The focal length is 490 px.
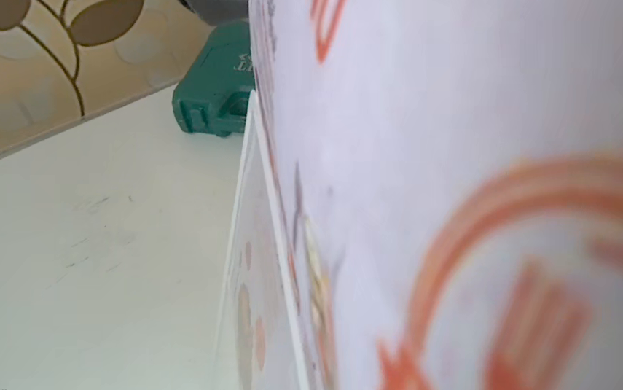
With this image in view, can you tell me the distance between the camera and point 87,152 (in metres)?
0.652

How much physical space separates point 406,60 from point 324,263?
0.036 metres

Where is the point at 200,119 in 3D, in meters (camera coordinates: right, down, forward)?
(-0.142, -0.093, 0.646)

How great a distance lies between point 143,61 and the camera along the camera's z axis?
78.4 centimetres

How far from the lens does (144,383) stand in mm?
459

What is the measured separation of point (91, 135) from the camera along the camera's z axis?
0.673m

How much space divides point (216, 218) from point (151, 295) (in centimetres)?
10.4

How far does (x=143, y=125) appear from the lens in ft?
2.216

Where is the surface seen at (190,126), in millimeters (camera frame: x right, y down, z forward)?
(-156, -86, 655)

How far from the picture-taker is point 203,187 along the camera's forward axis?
1.968 ft

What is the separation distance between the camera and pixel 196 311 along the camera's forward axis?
1.633ft

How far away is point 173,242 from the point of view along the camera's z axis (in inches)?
21.75

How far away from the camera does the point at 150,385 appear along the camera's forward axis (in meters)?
0.457

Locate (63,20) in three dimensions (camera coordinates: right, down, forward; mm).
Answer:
(-336, -225, 684)

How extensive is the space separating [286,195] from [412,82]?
1.78 inches

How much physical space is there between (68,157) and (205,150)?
0.579 feet
